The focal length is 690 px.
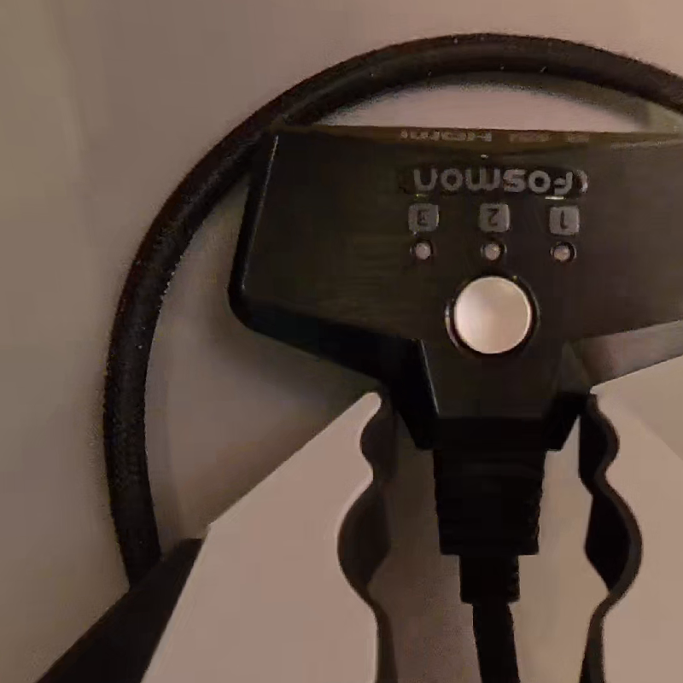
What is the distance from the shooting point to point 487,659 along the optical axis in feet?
0.441

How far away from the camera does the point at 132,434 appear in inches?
5.85

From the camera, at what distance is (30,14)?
159 mm

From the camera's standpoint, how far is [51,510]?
0.494ft

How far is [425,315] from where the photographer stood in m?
0.132

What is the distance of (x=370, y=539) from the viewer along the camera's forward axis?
101mm

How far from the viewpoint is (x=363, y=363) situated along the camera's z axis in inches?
5.43

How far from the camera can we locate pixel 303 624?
78 millimetres
